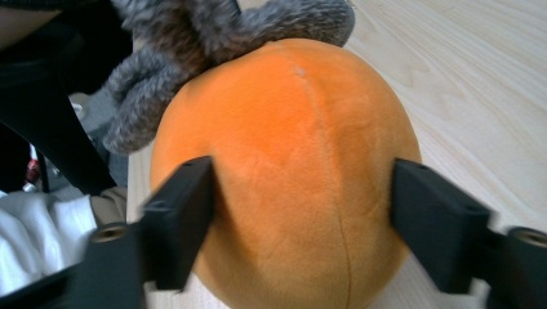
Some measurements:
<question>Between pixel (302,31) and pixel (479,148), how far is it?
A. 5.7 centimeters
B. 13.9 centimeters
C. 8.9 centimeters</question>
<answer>B.</answer>
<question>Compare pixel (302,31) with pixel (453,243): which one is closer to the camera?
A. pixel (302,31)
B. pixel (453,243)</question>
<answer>B.</answer>
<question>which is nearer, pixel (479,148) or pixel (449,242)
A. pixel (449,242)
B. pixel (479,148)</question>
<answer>A.</answer>
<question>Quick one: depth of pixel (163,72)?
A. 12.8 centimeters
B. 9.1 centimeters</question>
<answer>A.</answer>
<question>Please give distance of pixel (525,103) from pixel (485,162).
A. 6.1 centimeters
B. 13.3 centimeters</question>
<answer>A.</answer>
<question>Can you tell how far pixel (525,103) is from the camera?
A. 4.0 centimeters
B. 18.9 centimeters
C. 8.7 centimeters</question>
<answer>B.</answer>
